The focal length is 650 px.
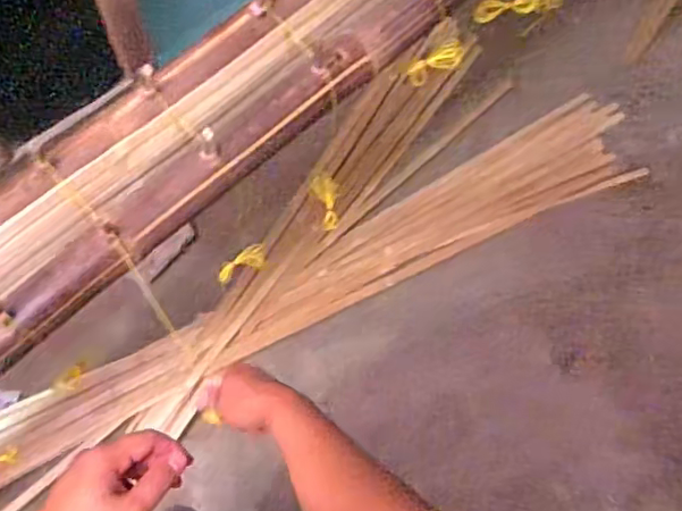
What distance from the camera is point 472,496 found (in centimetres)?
163.4

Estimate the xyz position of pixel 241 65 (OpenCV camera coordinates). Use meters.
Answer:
(-0.127, -0.238, 0.808)

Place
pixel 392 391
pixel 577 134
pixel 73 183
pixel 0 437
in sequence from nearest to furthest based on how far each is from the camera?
pixel 73 183, pixel 0 437, pixel 392 391, pixel 577 134

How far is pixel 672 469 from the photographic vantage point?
1606 mm

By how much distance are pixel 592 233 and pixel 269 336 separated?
2.934ft

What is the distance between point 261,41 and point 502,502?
49.74 inches

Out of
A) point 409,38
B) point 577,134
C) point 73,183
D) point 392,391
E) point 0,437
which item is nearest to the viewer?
point 73,183

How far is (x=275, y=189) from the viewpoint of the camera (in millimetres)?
1639

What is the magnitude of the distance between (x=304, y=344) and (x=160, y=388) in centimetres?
37.3

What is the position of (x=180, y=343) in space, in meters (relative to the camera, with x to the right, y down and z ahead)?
(-0.385, 0.212, 1.516)

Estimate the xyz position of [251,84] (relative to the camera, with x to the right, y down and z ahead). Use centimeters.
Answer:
(-11.4, -21.4, 80.9)

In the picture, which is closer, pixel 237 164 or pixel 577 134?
pixel 237 164

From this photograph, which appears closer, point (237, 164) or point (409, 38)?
point (237, 164)

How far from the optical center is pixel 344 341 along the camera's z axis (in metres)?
1.653

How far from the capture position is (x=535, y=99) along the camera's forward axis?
6.178 feet

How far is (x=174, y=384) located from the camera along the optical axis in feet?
4.771

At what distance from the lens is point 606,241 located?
1808mm

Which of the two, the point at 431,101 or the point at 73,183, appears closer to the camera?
the point at 73,183

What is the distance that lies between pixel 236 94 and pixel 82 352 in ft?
3.363

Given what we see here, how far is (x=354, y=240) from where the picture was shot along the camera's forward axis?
1677 millimetres

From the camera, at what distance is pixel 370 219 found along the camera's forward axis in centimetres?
170.4

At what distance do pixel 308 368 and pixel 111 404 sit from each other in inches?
19.17

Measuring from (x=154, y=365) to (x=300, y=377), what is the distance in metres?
0.367
